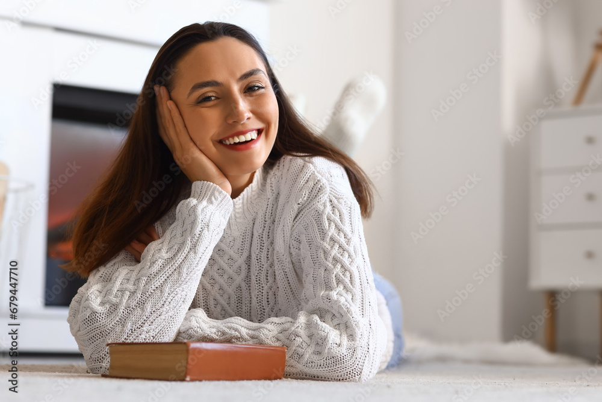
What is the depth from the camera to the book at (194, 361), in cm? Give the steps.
Edge pixels: (109, 361), (285, 361)
Real size parallel to the image plane ~ 19.6 cm
Apparent size = 285 - 109 = 176 px
Focal length ~ 1520 px
Depth = focal length * real size / apparent size = 1520 * 19.6 / 176 = 169.3 cm
